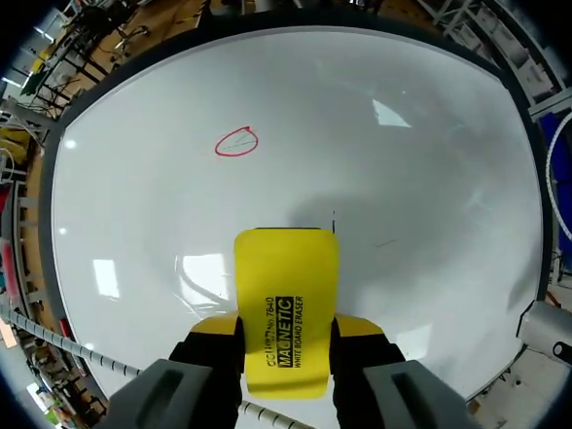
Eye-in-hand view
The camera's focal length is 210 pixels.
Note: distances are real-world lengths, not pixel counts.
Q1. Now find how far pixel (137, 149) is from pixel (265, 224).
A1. About 16.4 centimetres apart.

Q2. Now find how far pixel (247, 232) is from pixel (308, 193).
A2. About 8.5 centimetres apart.

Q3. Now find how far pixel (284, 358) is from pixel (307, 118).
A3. About 17.4 centimetres apart.

